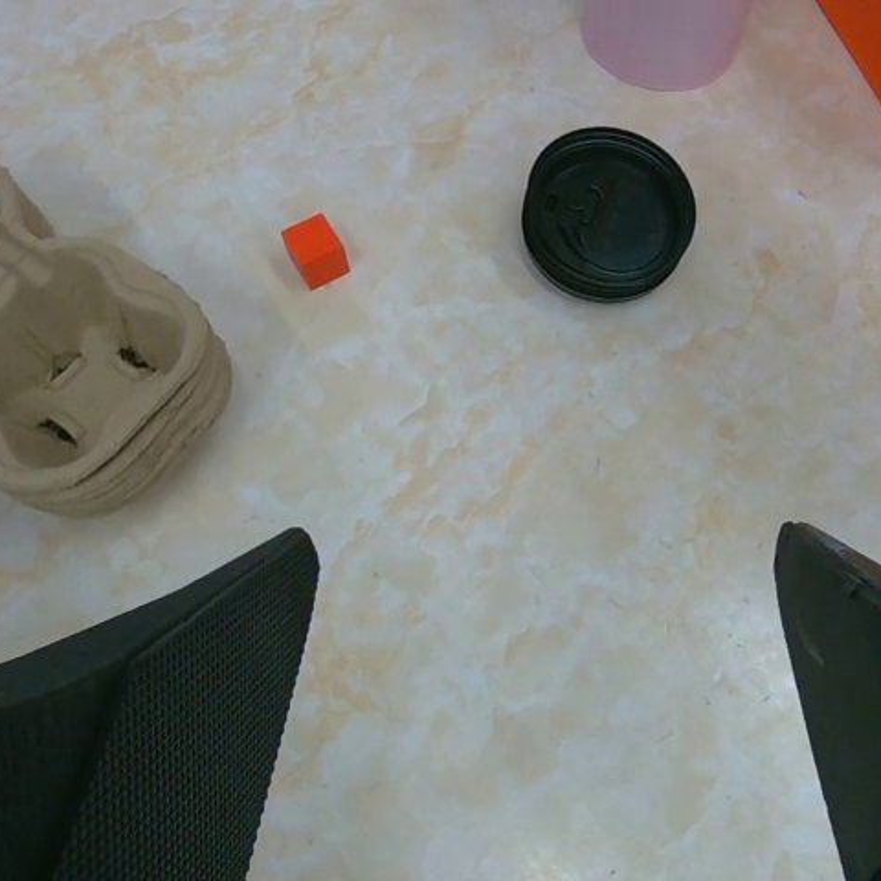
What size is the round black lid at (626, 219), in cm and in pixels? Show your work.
True size ~ 9.3 cm
Edge pixels: (525, 195), (691, 236)
Size in pixels = sqrt((691 - 525)**2 + (236 - 195)**2) = 171 px
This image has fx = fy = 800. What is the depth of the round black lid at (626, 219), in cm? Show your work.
Depth = focal length * true size / size in pixels = 800 * 9.3 / 171 = 43.5 cm
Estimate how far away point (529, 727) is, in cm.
35.4
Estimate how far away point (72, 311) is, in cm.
36.1
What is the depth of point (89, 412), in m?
0.357
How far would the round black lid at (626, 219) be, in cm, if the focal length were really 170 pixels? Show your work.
Depth = focal length * true size / size in pixels = 170 * 9.3 / 171 = 9.2 cm
